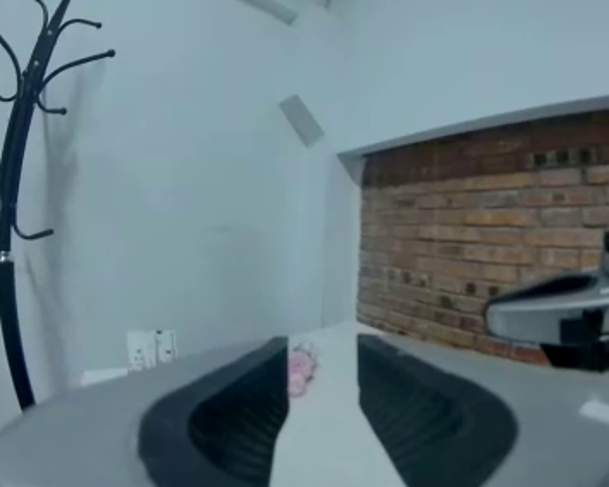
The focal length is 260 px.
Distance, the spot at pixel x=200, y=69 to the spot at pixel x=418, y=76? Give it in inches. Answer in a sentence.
The estimated distance from the spot at pixel x=418, y=76 to the spot at pixel x=200, y=69 is 31.5 inches.

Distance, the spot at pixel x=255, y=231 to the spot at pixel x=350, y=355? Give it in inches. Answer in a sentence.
The estimated distance from the spot at pixel x=350, y=355 to the spot at pixel x=255, y=231 is 23.1 inches.

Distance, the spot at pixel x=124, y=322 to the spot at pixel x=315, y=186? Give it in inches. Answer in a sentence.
The estimated distance from the spot at pixel x=315, y=186 to the spot at pixel x=124, y=322 is 34.4 inches.

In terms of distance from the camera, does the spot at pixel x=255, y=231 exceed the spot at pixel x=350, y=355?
yes

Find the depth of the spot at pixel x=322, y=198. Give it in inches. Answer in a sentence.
The z-distance from the camera to the spot at pixel x=322, y=198 is 41.1 inches.

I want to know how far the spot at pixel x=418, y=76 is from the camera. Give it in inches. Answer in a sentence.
The distance between the lens and the spot at pixel x=418, y=76 is 28.2 inches.

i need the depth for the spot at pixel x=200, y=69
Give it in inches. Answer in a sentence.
The distance from the camera to the spot at pixel x=200, y=69 is 32.1 inches.

